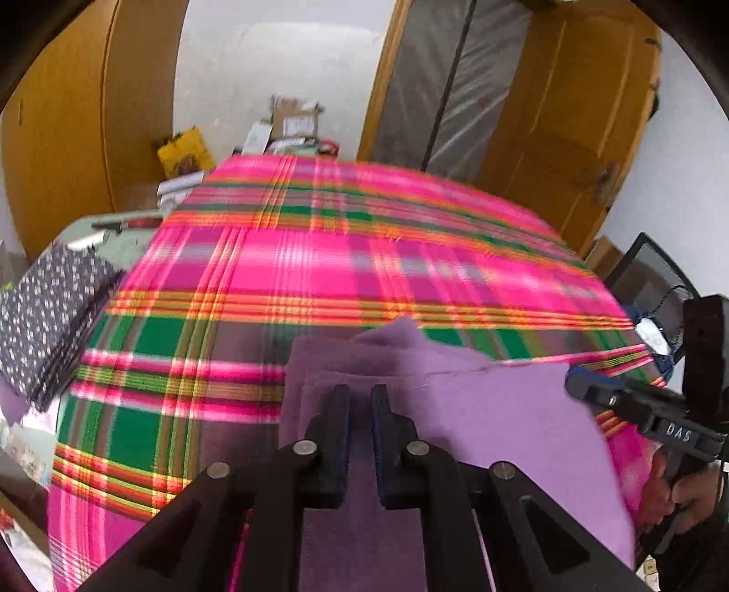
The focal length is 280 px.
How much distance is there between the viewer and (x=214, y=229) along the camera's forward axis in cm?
26.0

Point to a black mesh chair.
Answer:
(647, 273)

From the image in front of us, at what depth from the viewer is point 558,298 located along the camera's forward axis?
1.053ft

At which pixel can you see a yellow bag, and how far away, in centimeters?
[185, 153], 90.0 centimeters

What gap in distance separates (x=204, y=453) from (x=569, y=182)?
1.304 meters

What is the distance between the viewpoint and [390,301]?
9.29 inches

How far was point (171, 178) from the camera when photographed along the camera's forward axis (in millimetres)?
977

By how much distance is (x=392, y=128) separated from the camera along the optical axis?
4.372ft

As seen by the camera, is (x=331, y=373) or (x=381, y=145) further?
(x=381, y=145)

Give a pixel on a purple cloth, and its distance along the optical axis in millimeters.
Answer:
[501,410], 135 millimeters

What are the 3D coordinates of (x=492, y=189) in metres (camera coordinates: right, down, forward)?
(0.784, -0.779, 1.408)

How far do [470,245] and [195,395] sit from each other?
356 millimetres

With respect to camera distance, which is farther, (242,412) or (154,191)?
(154,191)

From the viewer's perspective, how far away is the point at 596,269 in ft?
2.900

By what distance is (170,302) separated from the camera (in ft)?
0.606

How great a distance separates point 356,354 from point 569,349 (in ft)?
0.848

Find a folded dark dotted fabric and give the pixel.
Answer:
(50, 319)

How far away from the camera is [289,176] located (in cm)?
39.5

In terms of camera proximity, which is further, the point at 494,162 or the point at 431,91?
the point at 494,162

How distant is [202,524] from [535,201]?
1.429 m

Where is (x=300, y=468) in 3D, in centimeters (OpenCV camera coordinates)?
(-1.7, 4.0, 6.6)
